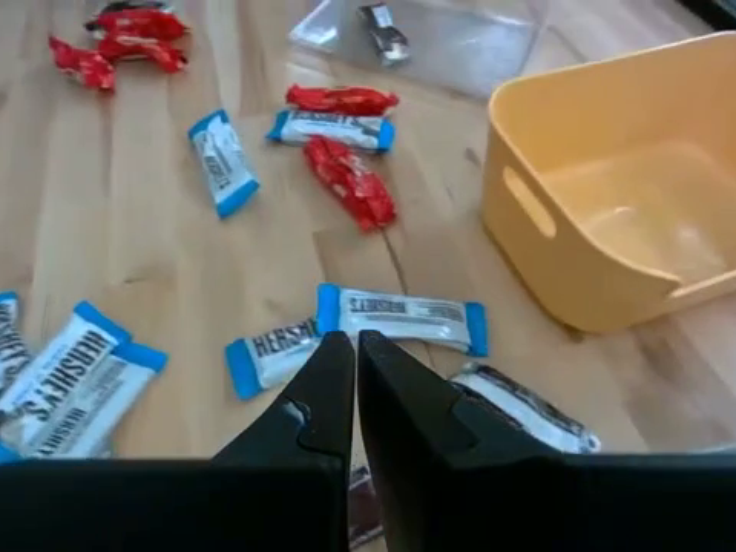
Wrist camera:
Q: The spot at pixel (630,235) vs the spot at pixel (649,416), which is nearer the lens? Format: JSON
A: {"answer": "spot at pixel (649,416)"}
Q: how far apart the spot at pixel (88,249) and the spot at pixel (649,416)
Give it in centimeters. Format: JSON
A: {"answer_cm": 33.3}
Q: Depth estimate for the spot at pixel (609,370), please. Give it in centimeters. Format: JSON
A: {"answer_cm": 27.8}
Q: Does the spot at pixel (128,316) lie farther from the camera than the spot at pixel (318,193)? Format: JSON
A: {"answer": false}
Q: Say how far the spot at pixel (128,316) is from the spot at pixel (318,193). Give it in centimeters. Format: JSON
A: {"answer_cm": 14.6}
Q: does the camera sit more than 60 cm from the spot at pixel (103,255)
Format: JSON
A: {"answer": false}
